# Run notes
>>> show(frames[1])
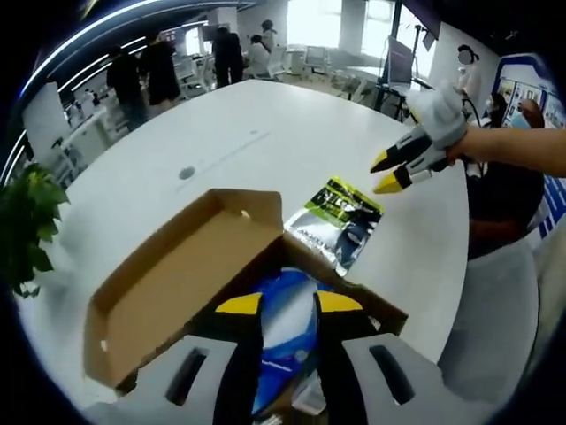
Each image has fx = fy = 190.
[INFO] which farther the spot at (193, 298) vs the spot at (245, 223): The spot at (245, 223).
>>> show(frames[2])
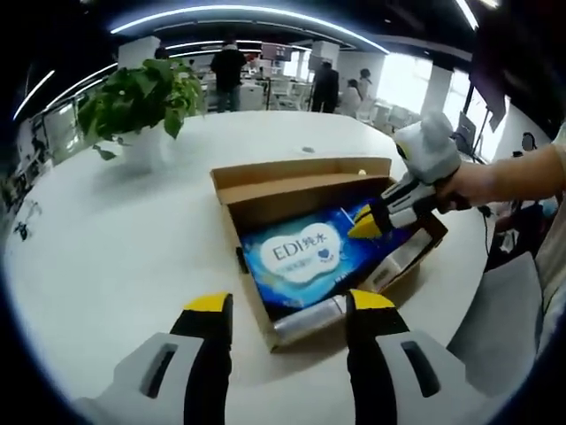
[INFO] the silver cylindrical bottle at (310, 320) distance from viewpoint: 170 mm.
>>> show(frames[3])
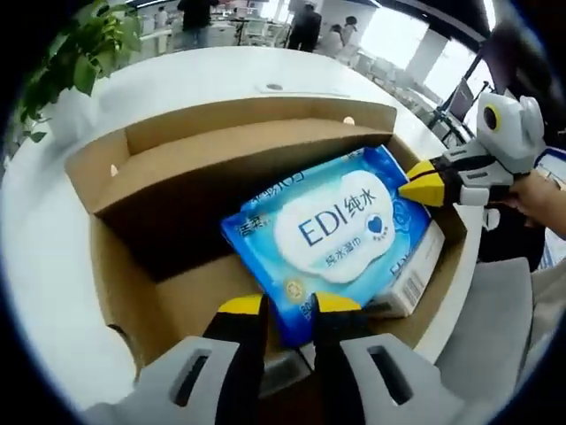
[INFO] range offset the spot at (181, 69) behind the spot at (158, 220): 262 mm.
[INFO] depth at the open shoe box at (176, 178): 90 mm.
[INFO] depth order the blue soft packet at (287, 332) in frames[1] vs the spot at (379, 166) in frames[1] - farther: The spot at (379, 166) in frames[1].
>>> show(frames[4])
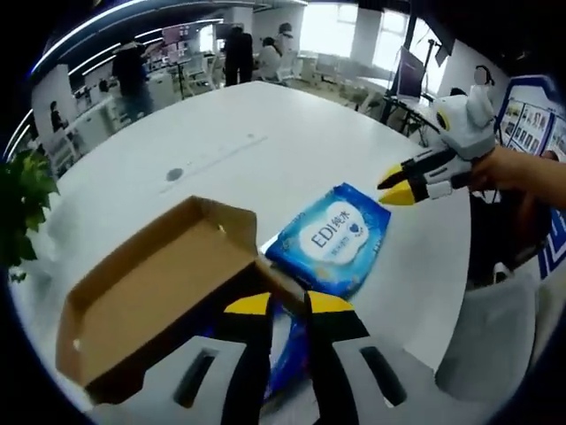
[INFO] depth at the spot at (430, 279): 232 mm.
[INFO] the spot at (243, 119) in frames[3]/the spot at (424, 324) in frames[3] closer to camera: The spot at (424, 324) in frames[3].
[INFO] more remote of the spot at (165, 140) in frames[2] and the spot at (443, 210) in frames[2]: The spot at (165, 140) in frames[2].
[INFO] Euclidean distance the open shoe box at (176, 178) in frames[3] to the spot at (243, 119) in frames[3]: 181 mm.
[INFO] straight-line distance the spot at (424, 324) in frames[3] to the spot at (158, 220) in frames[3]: 187 mm.
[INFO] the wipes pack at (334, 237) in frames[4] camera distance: 232 mm.
